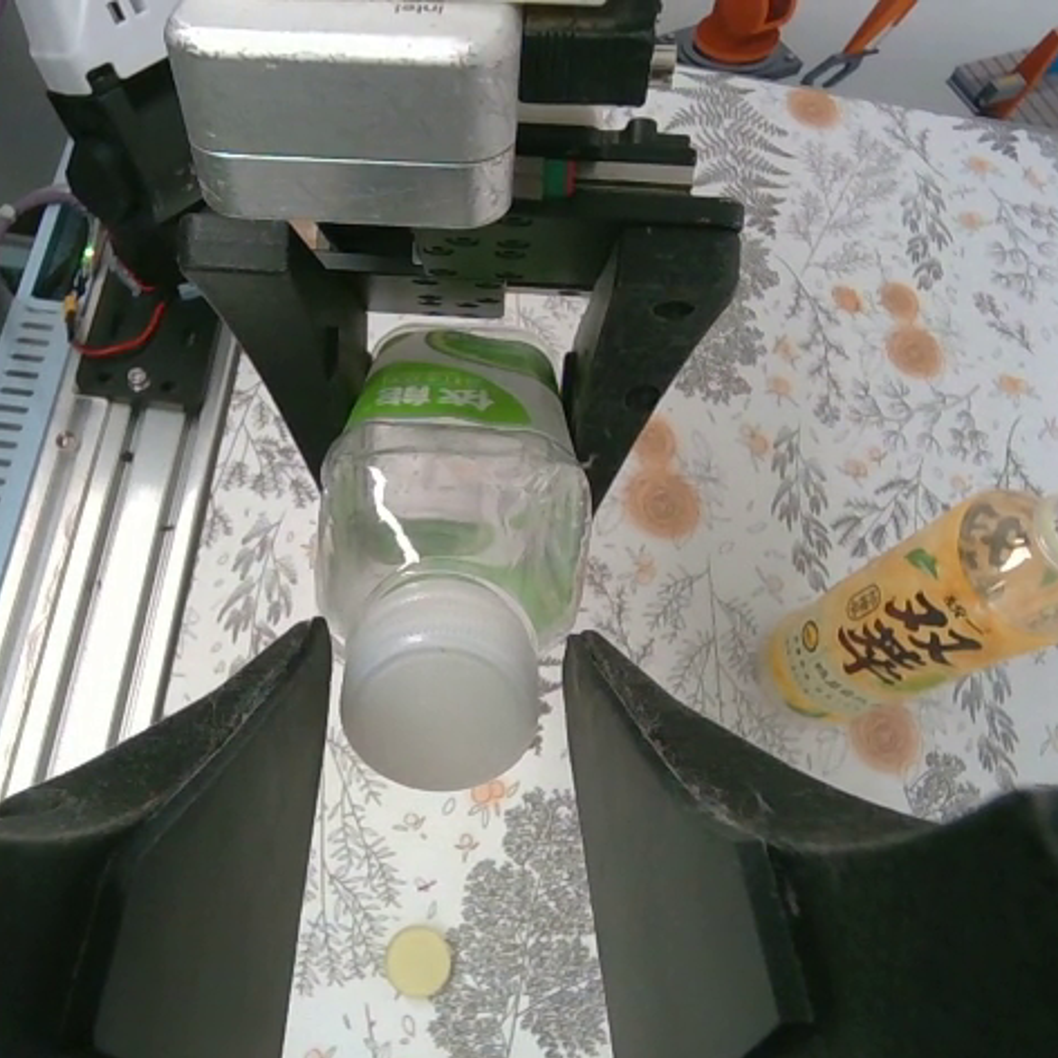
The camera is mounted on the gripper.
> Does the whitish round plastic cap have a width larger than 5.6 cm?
no
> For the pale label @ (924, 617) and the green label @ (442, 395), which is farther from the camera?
the pale label
